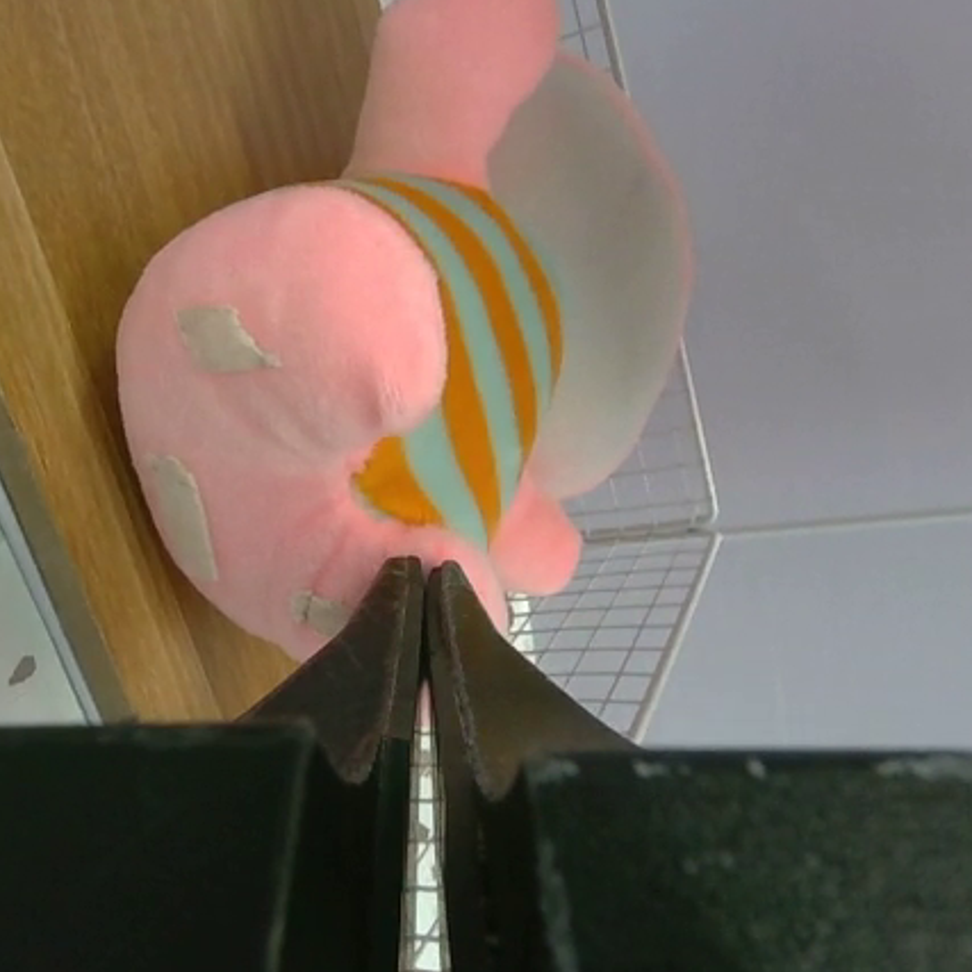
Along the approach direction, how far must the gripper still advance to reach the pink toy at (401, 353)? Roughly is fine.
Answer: 0.01 m ahead.
